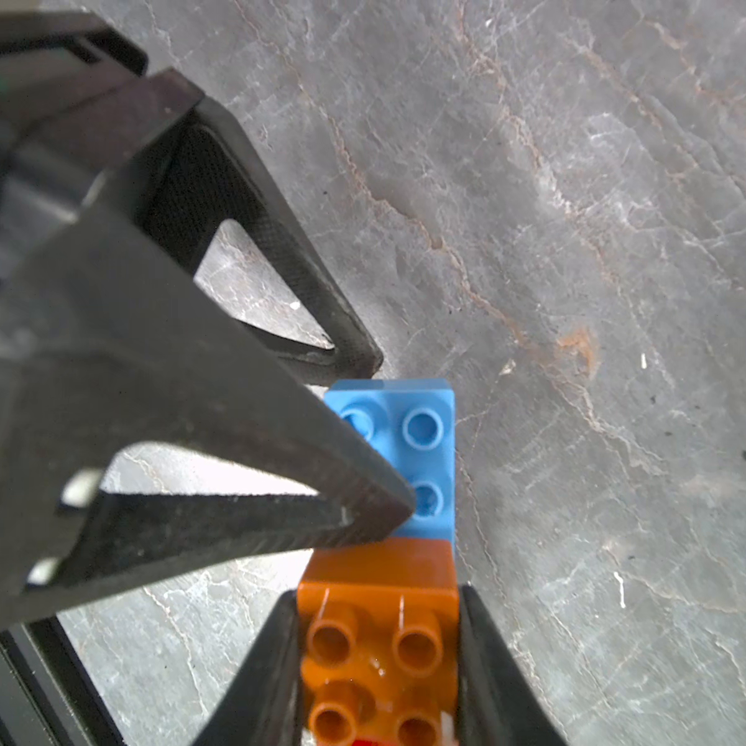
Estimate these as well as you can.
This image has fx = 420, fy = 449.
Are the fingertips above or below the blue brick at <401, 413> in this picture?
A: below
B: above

A

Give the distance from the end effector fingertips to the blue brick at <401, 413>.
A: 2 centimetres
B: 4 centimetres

B

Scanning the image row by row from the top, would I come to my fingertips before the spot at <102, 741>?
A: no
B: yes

B

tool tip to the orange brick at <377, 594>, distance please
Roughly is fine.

2 centimetres

